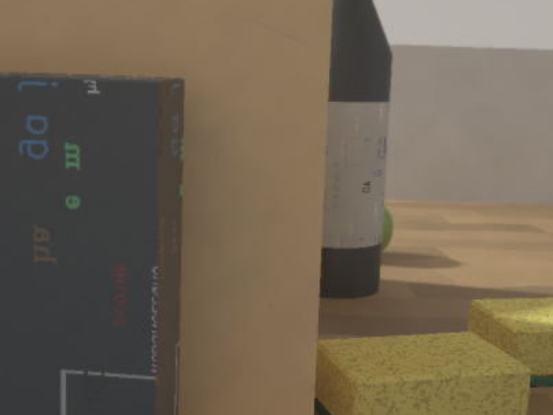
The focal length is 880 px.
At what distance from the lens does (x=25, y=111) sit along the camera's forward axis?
29.0 cm

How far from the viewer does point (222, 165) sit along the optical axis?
34.9 cm

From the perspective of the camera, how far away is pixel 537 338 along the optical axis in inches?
19.80

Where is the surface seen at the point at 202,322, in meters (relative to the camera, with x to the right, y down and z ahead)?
(-0.030, 0.047, 0.360)

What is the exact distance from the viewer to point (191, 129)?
347 mm

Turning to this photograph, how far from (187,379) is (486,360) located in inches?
6.30

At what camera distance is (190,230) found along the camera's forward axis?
0.353m

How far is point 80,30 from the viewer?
339 millimetres

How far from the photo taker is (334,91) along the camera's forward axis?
0.652m

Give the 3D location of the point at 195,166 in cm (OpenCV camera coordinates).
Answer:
(-3.2, -1.6, 34.9)

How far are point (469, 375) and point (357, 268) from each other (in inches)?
10.18

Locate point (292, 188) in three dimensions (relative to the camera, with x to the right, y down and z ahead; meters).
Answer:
(0.007, -0.007, 0.352)

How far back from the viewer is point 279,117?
0.347m

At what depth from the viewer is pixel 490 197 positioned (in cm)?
117.2
